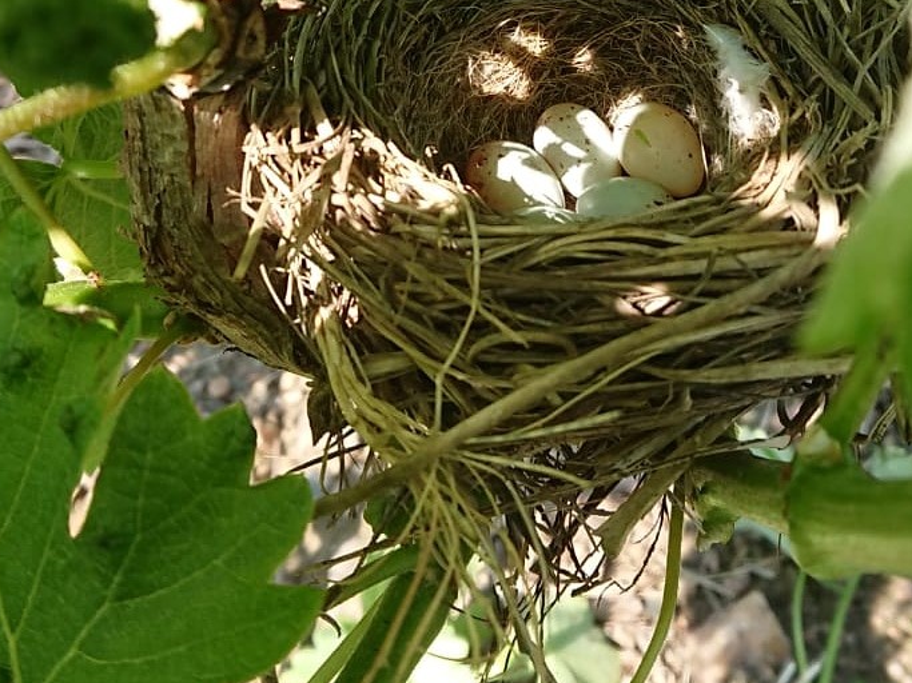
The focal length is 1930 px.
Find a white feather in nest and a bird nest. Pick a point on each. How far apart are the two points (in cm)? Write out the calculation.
White feather in nest: pixel (741, 86), depth ≈ 33.7 cm
Bird nest: pixel (546, 298), depth ≈ 29.1 cm
Difference across the image ≈ 4.8 cm
Depth difference = 33.7 − 29.1 = 4.6 cm
Total distance = √(difference across the image² + depth difference²) = √(4.8² + 4.6²) = 6.6 cm
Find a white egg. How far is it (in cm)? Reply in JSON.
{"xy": [512, 178], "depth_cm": 34.9}
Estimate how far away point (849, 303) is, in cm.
17.4
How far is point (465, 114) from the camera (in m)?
0.381
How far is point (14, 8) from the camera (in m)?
0.206
